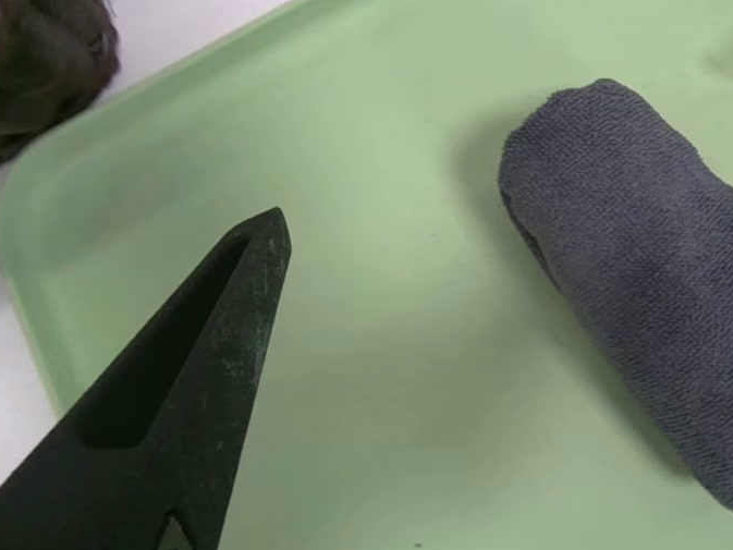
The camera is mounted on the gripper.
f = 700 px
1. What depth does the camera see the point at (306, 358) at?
The camera is 25 cm from the point at (306, 358).
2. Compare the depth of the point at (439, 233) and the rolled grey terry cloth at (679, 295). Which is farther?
Looks like the point at (439, 233).
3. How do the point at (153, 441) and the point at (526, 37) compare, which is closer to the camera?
The point at (153, 441), it seems.
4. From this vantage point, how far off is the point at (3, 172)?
About 29 cm.
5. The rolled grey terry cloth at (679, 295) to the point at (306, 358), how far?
Somewhere around 13 cm.
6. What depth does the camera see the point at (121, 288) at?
Roughly 27 cm.
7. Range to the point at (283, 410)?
About 25 cm.
